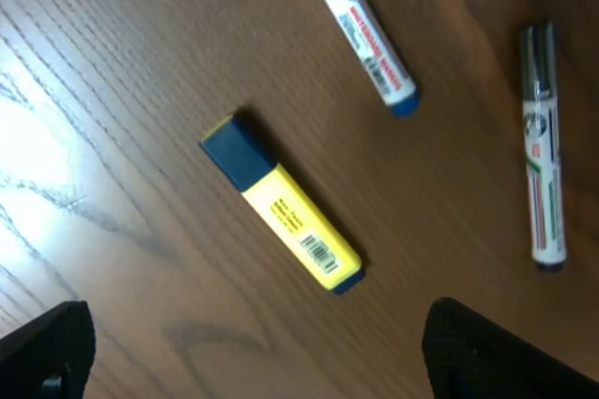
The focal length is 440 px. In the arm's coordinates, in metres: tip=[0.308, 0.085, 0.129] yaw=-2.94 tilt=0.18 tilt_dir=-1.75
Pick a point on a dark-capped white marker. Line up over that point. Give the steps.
Dark-capped white marker: pixel (542, 146)
Spot straight below the gripper: (238, 177)
Error right in the picture ~ 0.154 m
Error up in the picture ~ 0.015 m
Picture right, in the arm's axes = (cos(yaw), sin(yaw)) = (cos(-2.94), sin(-2.94)) = (-0.980, -0.200)
Picture up, in the arm's axes = (-sin(yaw), cos(yaw)) = (0.200, -0.980)
Move = error right * picture right + error up * picture up = 0.154 * (-0.980, -0.200) + 0.015 * (0.200, -0.980) = (-0.148, -0.045) m
Target = tip + move = (0.308, 0.085) + (-0.148, -0.045) = (0.160, 0.040) m
Distance to move = sqrt((-0.148)**2 + (-0.045)**2) = 0.155 m
Lined up before moving (within 0.02 m)? 0.155 >= 0.02, so no
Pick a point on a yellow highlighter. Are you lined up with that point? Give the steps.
Yellow highlighter: pixel (283, 222)
Spot straight below the gripper: (238, 177)
Error right in the picture ~ 0.022 m
Error up in the picture ~ -0.025 m
Picture right, in the arm's axes = (cos(yaw), sin(yaw)) = (cos(-2.94), sin(-2.94)) = (-0.980, -0.200)
Picture up, in the arm's axes = (-sin(yaw), cos(yaw)) = (0.200, -0.980)
Move = error right * picture right + error up * picture up = 0.022 * (-0.980, -0.200) + (-0.025) * (0.200, -0.980) = (-0.027, 0.020) m
Target = tip + move = (0.308, 0.085) + (-0.027, 0.020) = (0.281, 0.105) m
Distance to move = sqrt((-0.027)**2 + 0.020**2) = 0.034 m
Lined up (within 0.02 m)? 0.034 >= 0.02, so no
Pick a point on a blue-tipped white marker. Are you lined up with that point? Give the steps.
Blue-tipped white marker: pixel (353, 20)
Spot straight below the gripper: (238, 177)
Error right in the picture ~ 0.052 m
Error up in the picture ~ 0.074 m
Picture right, in the arm's axes = (cos(yaw), sin(yaw)) = (cos(-2.94), sin(-2.94)) = (-0.980, -0.200)
Picture up, in the arm's axes = (-sin(yaw), cos(yaw)) = (0.200, -0.980)
Move = error right * picture right + error up * picture up = 0.052 * (-0.980, -0.200) + 0.074 * (0.200, -0.980) = (-0.036, -0.083) m
Target = tip + move = (0.308, 0.085) + (-0.036, -0.083) = (0.272, 0.002) m
Distance to move = sqrt((-0.036)**2 + (-0.083)**2) = 0.090 m
Lined up (within 0.02 m)? 0.090 >= 0.02, so no
